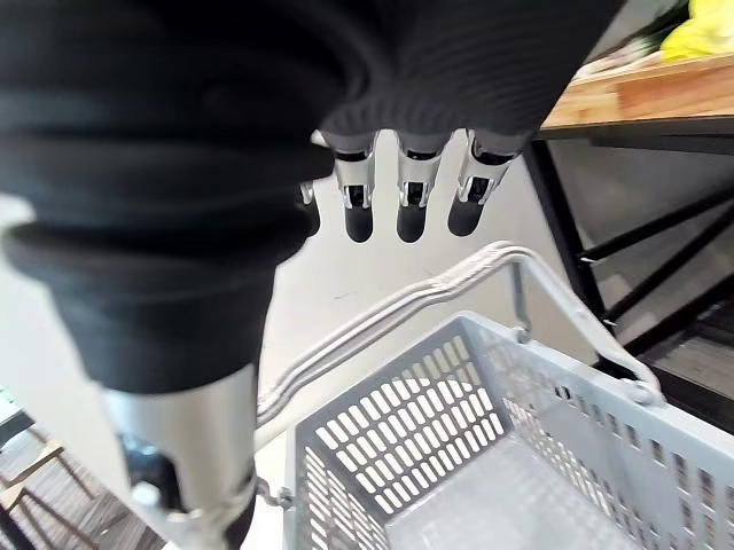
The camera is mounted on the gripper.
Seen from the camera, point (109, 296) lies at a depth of 0.057 m.
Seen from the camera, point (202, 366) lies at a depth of 0.071 m.
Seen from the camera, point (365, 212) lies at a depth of 0.183 m.
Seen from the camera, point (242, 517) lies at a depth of 0.108 m.
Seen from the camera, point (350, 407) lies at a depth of 0.430 m.
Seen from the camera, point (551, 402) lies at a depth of 0.324 m.
